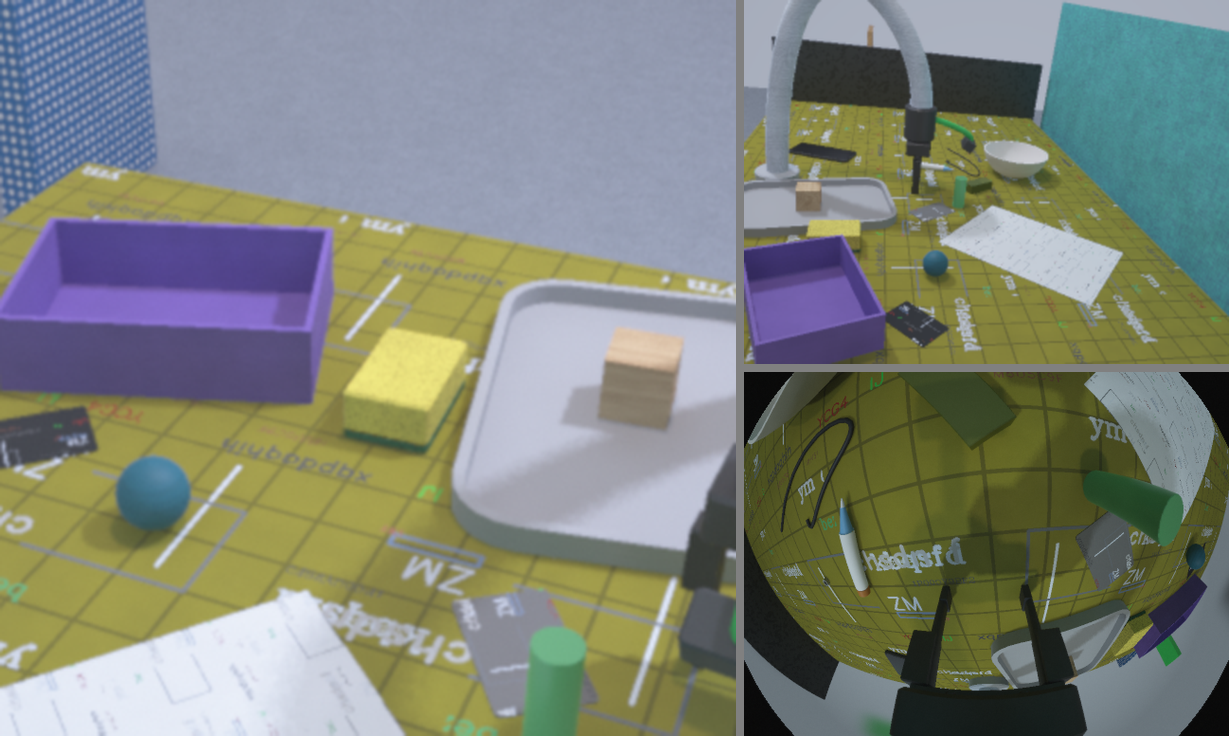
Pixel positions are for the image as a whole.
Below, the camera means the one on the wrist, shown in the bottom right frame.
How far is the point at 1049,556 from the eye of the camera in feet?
0.409

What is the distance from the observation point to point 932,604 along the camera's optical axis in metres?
0.152

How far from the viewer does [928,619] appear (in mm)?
166

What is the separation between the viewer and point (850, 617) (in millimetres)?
178

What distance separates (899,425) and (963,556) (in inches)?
4.15

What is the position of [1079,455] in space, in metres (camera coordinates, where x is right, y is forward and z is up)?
(0.062, 0.084, 0.066)

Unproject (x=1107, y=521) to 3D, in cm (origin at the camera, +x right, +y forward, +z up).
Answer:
(9.9, 10.7, 2.7)

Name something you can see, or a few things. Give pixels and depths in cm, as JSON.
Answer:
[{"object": "sponge", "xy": [1130, 631], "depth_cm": 17.5}, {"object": "marker", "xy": [852, 553], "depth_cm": 10.6}, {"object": "tray", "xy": [1074, 642], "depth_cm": 20.4}, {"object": "cylinder", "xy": [1137, 504], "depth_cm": 5.0}, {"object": "block", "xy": [963, 404], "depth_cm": 5.5}, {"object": "card", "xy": [1106, 549], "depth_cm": 12.1}]

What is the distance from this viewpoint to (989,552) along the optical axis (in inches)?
4.80

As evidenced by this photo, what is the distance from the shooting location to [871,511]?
4.00 inches

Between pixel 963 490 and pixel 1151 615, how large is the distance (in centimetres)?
39.8

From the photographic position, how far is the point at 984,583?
13.8cm

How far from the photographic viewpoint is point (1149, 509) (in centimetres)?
4.3
